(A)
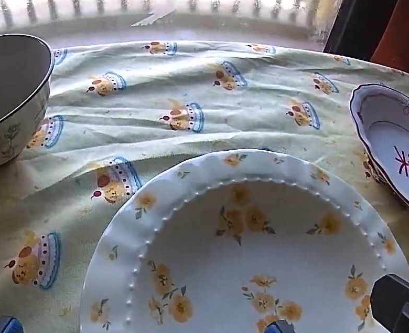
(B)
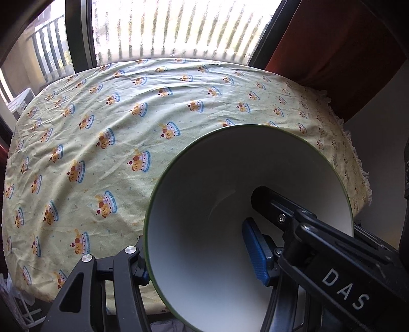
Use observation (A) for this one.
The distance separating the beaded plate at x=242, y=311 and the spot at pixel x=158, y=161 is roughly 12.1 cm.
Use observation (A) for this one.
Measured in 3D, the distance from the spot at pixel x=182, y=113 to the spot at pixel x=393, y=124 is 23.9 cm.
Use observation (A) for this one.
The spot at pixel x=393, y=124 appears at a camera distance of 32.1 cm.
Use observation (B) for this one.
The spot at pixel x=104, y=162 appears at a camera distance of 21.6 cm.
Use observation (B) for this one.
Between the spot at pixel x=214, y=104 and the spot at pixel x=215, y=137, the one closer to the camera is the spot at pixel x=215, y=137.
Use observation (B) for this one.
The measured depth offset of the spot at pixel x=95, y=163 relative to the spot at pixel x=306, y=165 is 11.5 cm.
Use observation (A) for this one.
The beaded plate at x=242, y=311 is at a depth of 17.4 cm.
